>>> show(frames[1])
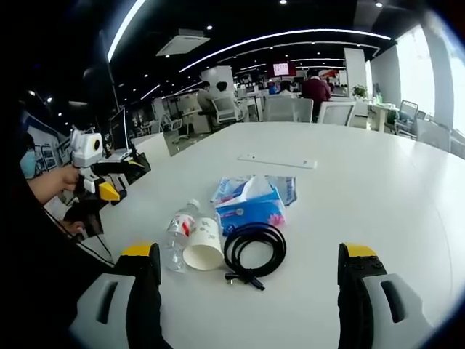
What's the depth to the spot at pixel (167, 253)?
Approximately 28.3 cm.
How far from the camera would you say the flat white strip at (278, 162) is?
Approximately 54.7 cm.
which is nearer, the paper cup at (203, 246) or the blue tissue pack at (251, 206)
The paper cup.
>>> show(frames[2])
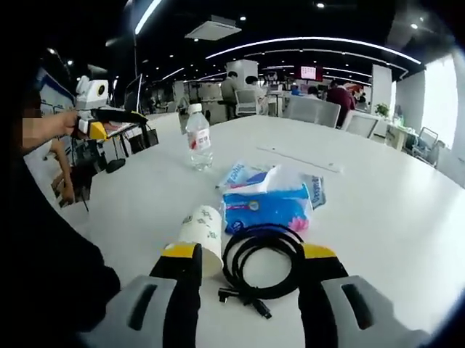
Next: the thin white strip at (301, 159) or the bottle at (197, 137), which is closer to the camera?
The bottle.
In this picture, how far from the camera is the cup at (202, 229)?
Approximately 16.7 cm.
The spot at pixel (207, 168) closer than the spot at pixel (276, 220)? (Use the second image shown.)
No.
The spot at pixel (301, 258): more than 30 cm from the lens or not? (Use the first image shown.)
No.
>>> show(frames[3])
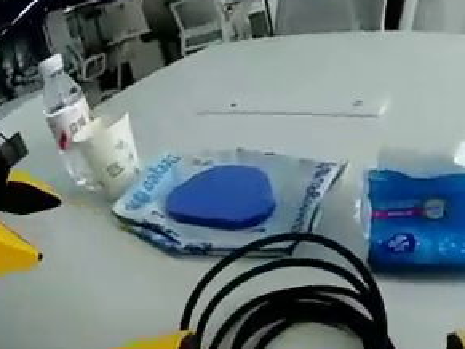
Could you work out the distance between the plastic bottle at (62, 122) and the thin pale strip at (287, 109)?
Approximately 30.8 cm.
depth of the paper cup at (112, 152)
Approximately 37.1 cm.
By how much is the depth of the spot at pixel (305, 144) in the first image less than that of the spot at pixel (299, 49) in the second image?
238.8 cm.
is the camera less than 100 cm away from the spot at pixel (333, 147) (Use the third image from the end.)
Yes.
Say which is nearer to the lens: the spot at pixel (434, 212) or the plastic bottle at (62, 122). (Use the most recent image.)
The spot at pixel (434, 212).
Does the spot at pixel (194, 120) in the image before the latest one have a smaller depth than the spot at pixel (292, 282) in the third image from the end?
No.
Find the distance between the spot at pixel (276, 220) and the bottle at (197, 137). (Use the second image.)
Approximately 26.9 cm.
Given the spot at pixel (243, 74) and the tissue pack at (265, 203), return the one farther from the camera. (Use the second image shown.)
The spot at pixel (243, 74).
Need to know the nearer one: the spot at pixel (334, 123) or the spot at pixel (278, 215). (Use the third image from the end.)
The spot at pixel (278, 215).
